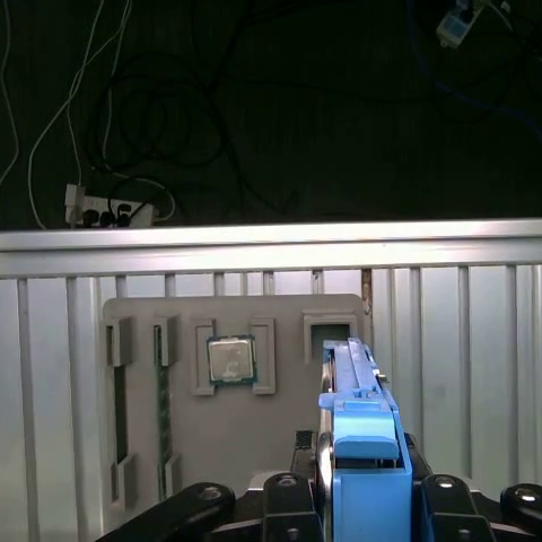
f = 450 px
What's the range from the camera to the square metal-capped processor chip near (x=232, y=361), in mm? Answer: It's about 342 millimeters away.
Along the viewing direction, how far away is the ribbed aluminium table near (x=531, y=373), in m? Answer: 0.370 meters, roughly.
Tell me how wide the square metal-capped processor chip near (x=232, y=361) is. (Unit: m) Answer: I'd say 0.036 meters.
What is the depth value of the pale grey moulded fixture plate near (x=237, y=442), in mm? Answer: Somewhere near 353 millimeters.
